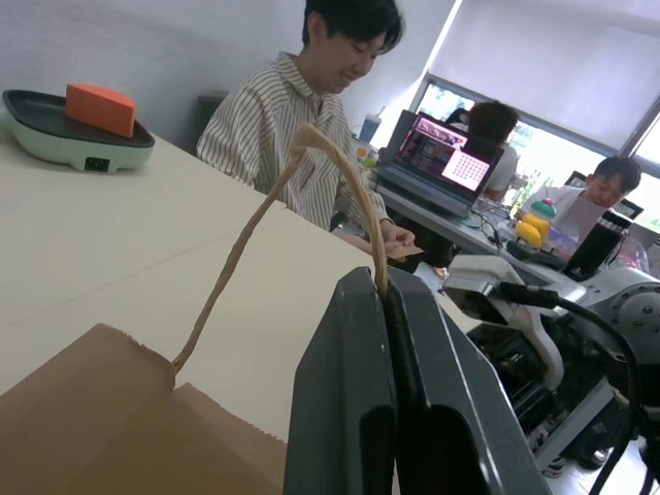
Input: Can you tell how far the point at (102, 103) is from the camera? Use a full sentence.
Output: Along the camera's viewing axis, the point at (102, 103) is 59 centimetres out.
Input: Camera distance of the point at (496, 393)? Use a full sentence.
Output: From where the picture was taken, the point at (496, 393) is about 6 centimetres away.
Input: Can you tell how far the point at (516, 252) is from the camera? Use a full sentence.
Output: In this image, the depth of the point at (516, 252) is roughly 111 centimetres.
Input: camera to the point at (527, 302) longer than camera to the point at (491, 394)?
Output: yes
Input: Estimate the real-world distance between the point at (102, 103) and the point at (491, 394). Use a full sentence.
Output: Taking depth into account, the point at (102, 103) and the point at (491, 394) are 68 centimetres apart.
Input: I'd like to know which is nearer the camera: the point at (347, 301) or the point at (620, 325). Use a full sentence.
Output: Of the point at (347, 301) and the point at (620, 325), the lower depth value goes to the point at (347, 301).
Input: In the actual world, the point at (620, 325) is how far from the point at (516, 252)? Use a full sentence.
Output: The vector from the point at (620, 325) to the point at (516, 252) has a length of 90 centimetres.
